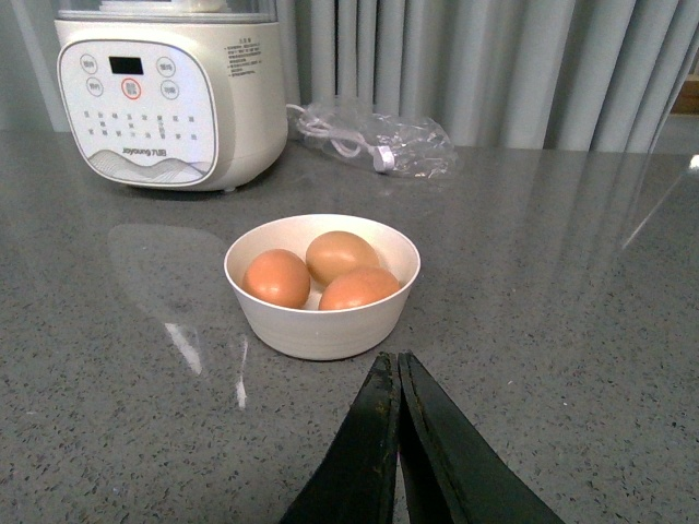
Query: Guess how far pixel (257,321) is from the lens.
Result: 24.2 cm
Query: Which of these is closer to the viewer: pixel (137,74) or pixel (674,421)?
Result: pixel (674,421)
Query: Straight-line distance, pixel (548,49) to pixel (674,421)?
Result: 54.0 cm
